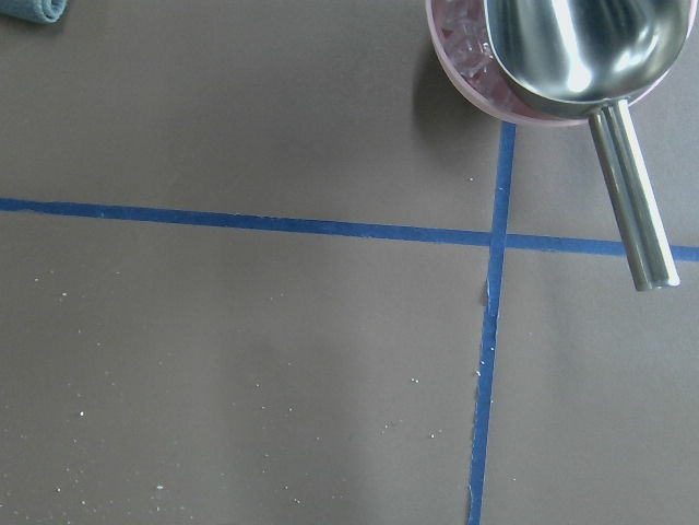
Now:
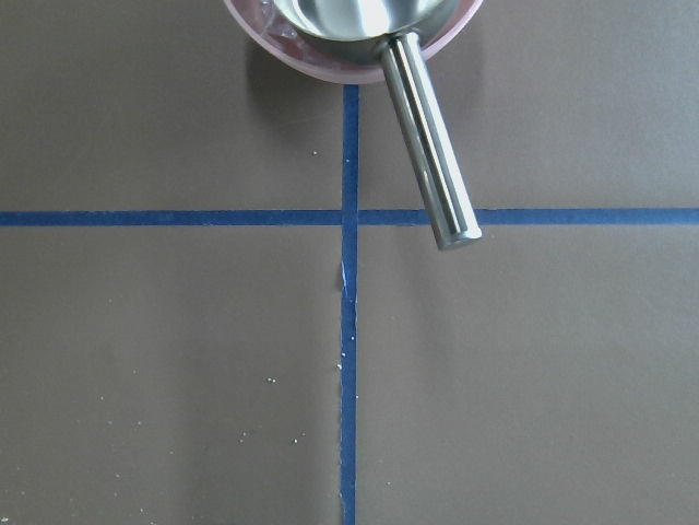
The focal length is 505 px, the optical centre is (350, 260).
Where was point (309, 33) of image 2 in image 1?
[528, 89]
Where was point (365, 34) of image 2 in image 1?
[571, 92]
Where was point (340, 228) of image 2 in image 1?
[488, 248]
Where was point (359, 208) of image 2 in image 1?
[508, 232]
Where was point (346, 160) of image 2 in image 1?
[499, 188]
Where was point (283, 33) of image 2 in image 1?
[477, 77]
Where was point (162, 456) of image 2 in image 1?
[309, 441]
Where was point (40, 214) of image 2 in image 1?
[211, 215]
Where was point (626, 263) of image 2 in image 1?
out of view
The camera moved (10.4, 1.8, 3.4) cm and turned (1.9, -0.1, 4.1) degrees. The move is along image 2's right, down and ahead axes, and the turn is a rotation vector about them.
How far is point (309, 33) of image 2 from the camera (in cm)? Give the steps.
Same point in image 1: (528, 89)
Lens distortion: small
Corrected for the turn = (528, 89) rotated by (-1.9, 0.1, -4.1) degrees = (515, 95)
Disparity in x = 515 - 309 = 206 px
Pixels from centre = 515 - 350 = 165 px
Depth = (focal length × move right - pixels from centre × move ahead) / disparity = (505 × 10.4 - 165 × 3.4) / 206 = (5252 - 561) / 206 = 4691 / 206 = 22.8 cm
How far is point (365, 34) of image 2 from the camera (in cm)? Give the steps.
Same point in image 1: (571, 92)
Lens distortion: small
Corrected for the turn = (571, 92) rotated by (-1.9, 0.1, -4.1) degrees = (558, 95)
Disparity in x = 558 - 365 = 193 px
Pixels from centre = 558 - 350 = 208 px
Depth = (focal length × move right - pixels from centre × move ahead) / disparity = (505 × 10.4 - 208 × 3.4) / 193 = (5252 - 707.2) / 193 = 4544.8 / 193 = 23.5 cm
